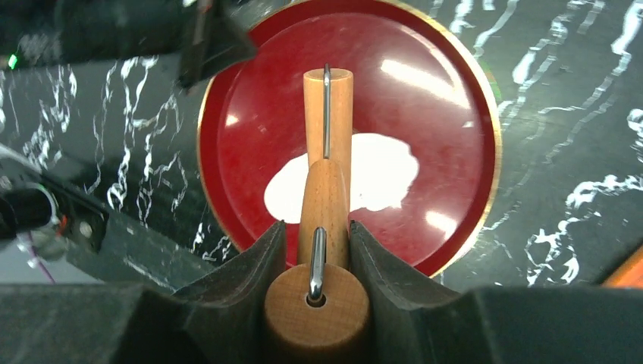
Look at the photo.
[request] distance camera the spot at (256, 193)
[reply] 37.9 centimeters.
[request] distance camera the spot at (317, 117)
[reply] 20.1 centimeters.
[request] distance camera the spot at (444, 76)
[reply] 30.2 centimeters.
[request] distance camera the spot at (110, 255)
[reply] 46.8 centimeters.
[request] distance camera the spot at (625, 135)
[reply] 27.7 centimeters.
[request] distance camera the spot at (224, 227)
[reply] 37.4 centimeters.
